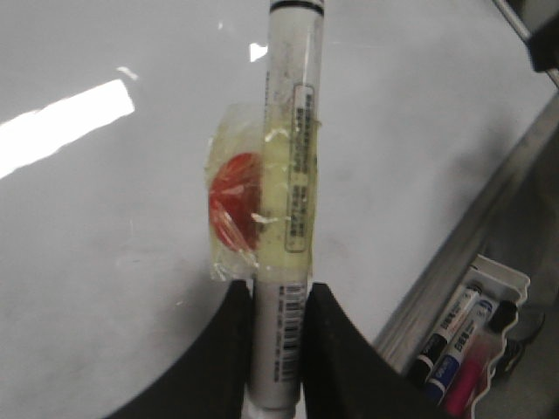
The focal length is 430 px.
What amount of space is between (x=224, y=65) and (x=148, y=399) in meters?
0.178

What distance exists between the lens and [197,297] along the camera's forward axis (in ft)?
0.527

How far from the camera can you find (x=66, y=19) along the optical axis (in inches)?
7.06

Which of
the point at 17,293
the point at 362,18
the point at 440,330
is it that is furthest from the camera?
the point at 440,330

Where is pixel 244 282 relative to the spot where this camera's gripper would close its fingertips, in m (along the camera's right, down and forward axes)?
(-0.009, -0.010, -0.005)

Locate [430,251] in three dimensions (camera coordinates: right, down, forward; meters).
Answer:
(0.084, 0.033, 0.242)

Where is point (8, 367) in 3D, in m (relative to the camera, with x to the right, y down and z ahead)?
(-0.079, 0.051, 0.127)

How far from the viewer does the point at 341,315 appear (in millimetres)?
95

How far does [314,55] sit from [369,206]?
0.143m

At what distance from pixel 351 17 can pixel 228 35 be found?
0.104 m

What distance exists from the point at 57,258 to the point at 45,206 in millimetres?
19

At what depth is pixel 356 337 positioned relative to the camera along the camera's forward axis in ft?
0.284

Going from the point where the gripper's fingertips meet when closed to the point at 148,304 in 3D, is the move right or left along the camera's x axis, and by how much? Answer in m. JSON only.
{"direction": "left", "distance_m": 0.046}

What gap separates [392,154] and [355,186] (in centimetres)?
4.3

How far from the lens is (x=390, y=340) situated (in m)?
0.201

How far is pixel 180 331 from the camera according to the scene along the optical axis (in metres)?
0.153

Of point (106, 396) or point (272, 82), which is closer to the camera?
point (272, 82)

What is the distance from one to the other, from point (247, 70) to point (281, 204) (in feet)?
0.465

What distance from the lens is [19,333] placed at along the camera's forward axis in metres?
0.131

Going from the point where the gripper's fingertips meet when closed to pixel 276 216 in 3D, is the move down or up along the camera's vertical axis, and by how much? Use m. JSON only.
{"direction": "up", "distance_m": 0.027}

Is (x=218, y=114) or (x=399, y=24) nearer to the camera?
(x=218, y=114)

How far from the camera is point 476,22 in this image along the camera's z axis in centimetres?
38.2

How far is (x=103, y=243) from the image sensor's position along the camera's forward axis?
15.3 cm

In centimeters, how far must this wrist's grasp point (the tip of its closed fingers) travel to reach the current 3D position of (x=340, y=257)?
9.5

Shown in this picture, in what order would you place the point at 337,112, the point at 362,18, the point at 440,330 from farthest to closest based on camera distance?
1. the point at 440,330
2. the point at 362,18
3. the point at 337,112

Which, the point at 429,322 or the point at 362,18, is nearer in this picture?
the point at 429,322

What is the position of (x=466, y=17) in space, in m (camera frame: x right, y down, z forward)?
(0.162, -0.152, 0.377)
